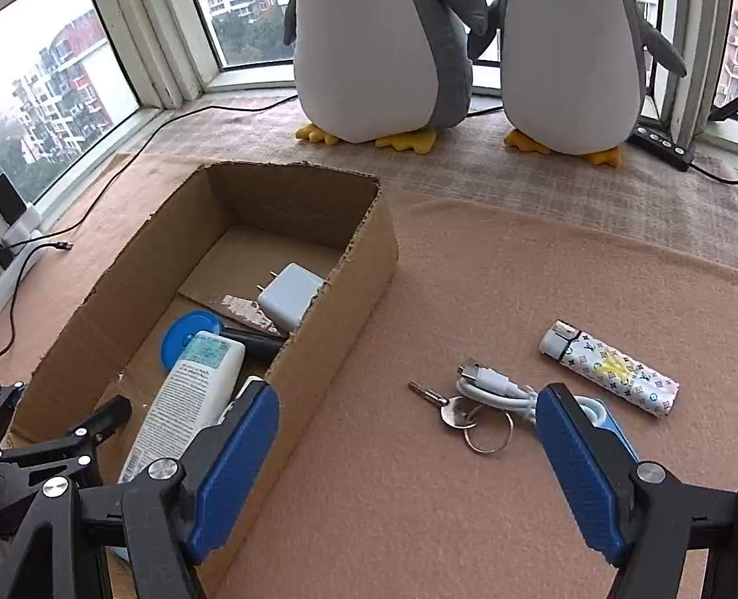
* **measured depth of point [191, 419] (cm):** 19
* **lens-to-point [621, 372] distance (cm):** 18
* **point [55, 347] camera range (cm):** 21
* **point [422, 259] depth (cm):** 27
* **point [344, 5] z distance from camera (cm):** 27
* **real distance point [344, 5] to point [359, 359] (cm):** 28
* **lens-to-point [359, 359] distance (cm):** 23
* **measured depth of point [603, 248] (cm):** 24
